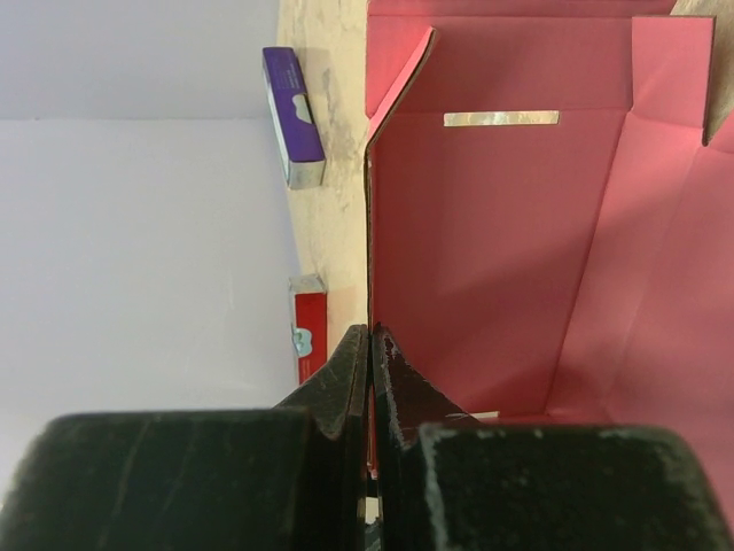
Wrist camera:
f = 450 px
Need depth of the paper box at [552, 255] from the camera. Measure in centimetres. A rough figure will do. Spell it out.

Seventeen centimetres.

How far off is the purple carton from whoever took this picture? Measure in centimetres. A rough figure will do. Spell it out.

Fifty centimetres.

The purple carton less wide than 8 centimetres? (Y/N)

Y.

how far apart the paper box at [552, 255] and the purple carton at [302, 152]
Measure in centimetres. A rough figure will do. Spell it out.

Thirty-eight centimetres.

